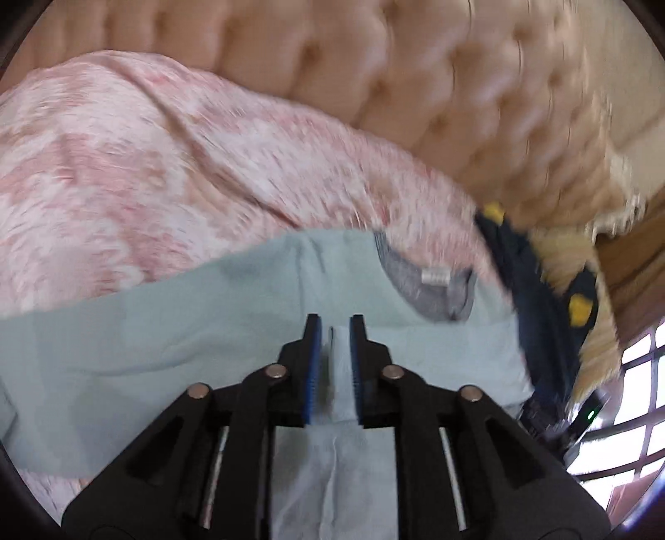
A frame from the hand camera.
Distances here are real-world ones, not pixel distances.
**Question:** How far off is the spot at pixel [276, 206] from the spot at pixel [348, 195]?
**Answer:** Roughly 9.0 centimeters.

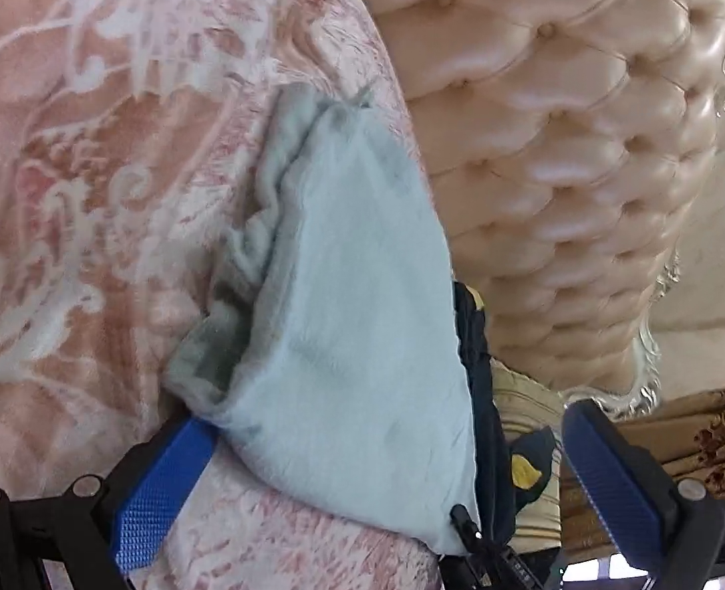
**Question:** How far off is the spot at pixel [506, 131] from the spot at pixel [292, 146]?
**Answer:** Roughly 52.2 centimeters.

